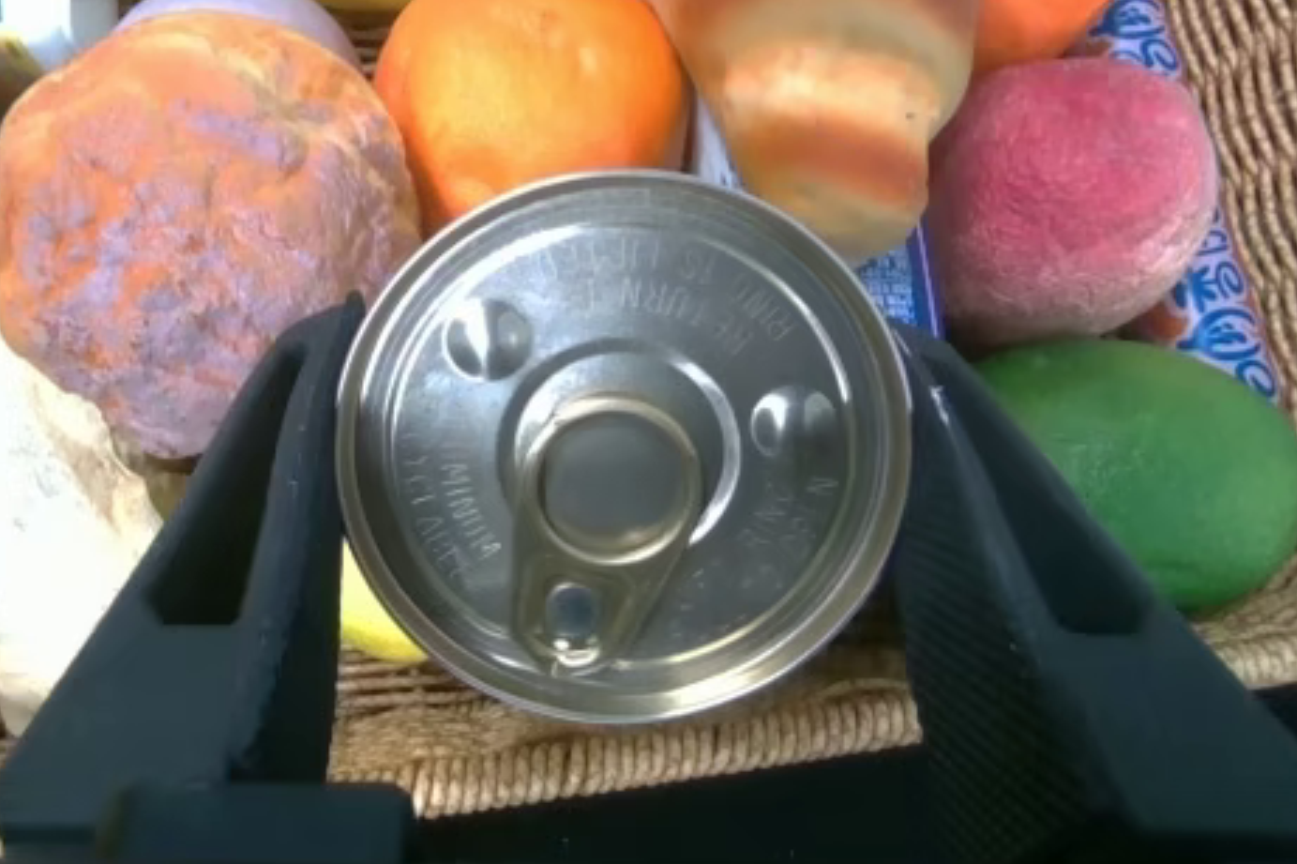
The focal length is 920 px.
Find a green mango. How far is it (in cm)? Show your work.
Pixel: (1135, 457)
Edges: (1087, 342), (1277, 573)
Size in the image = √((1277 - 1087)² + (573 - 342)²) = 299 px
Physical size ≈ 5.9 cm
Depth = focal length × physical size / size in the image = 920 × 5.9 / 299 = 18.2 cm
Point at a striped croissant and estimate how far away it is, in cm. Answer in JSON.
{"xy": [814, 9], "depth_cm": 15.3}
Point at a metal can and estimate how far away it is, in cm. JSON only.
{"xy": [620, 443], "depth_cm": 10.0}
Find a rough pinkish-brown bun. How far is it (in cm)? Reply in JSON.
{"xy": [181, 204], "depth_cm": 13.4}
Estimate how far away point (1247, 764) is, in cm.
6.9
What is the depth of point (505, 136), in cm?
17.6
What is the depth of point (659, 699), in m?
0.106
